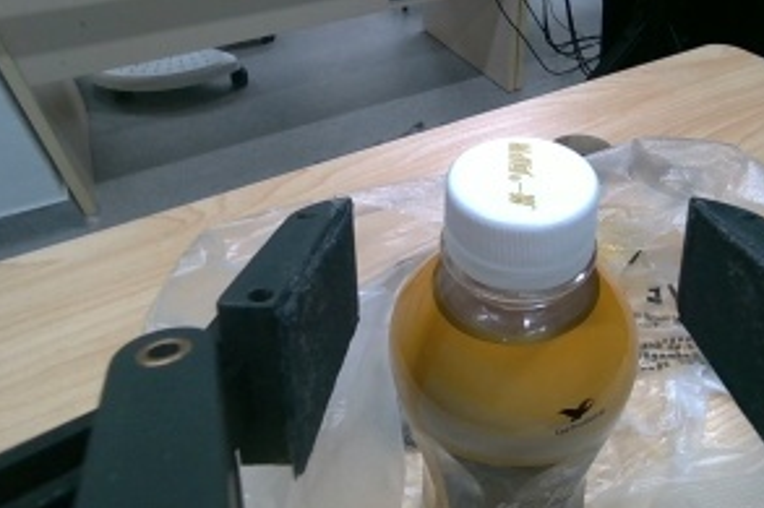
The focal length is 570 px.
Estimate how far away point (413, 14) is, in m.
2.196
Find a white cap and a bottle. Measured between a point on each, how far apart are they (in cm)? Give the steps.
White cap: at (522, 183), depth ≈ 10.7 cm
Bottle: at (514, 355), depth ≈ 11.3 cm
Offset across the image ≈ 3.4 cm
Depth offset = 11.3 − 10.7 = 0.6 cm
Distance = √(offset across the image² + depth offset²) = √(3.4² + 0.6²) = 3.5 cm
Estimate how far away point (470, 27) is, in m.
1.769
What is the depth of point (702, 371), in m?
0.259
